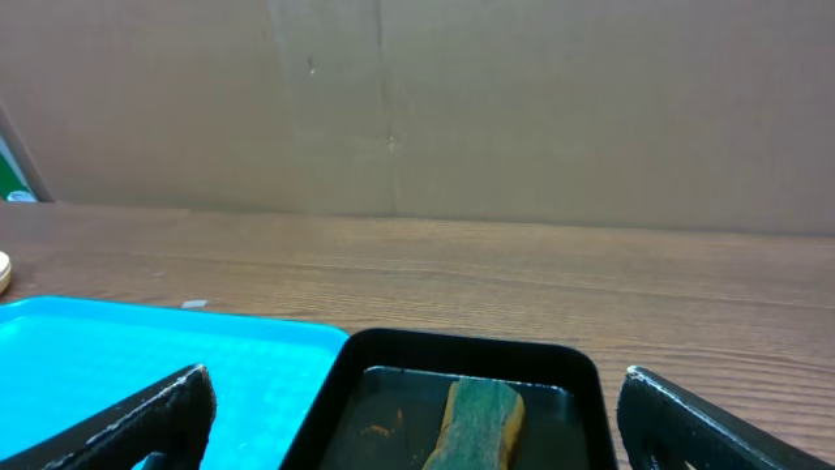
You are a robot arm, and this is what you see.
### In the gripper frame, how far must I translate up or down so I'm aligned with the sponge at <485, 406>?
[1] up by 14.9 cm
[2] down by 14.9 cm
[2] down by 14.9 cm

### In the gripper frame, how far must I translate up or down so I'm aligned with the smaller black tray at <369, 430>?
[1] up by 18.1 cm
[2] down by 18.1 cm
[2] down by 18.1 cm

### Need to know: does aligning with the sponge at <485, 406> require a leftward move of the jaws?
[1] Yes
[2] No
[2] No

### How much farther forward along the tool axis is the sponge at <485, 406> than the fingertips?
[1] 13.5 cm
[2] 8.8 cm
[3] 3.7 cm
[4] 5.7 cm
[1] 13.5 cm

